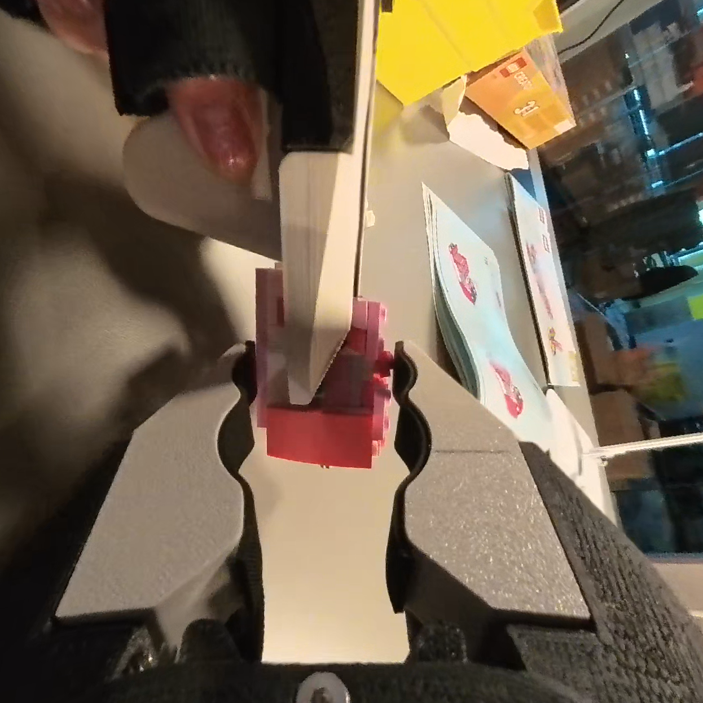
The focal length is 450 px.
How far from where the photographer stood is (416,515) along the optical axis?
7.6 centimetres

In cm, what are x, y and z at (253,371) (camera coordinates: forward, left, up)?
(12.8, 2.9, -0.6)

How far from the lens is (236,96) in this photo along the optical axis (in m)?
0.099

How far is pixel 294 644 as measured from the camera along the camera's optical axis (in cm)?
14.8

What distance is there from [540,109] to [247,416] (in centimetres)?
57.0

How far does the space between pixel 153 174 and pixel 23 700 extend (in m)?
0.106

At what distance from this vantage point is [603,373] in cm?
277.6

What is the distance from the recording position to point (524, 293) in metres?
0.478

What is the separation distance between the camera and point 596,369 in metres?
2.771

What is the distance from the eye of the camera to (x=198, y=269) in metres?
0.160

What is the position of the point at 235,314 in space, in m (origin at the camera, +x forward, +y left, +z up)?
(0.168, 0.044, 0.013)

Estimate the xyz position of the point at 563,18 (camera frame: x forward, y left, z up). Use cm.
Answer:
(308.4, -129.3, 204.6)

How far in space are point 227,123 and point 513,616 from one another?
0.346 feet

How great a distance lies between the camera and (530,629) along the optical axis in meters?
0.060

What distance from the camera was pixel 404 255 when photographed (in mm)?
290
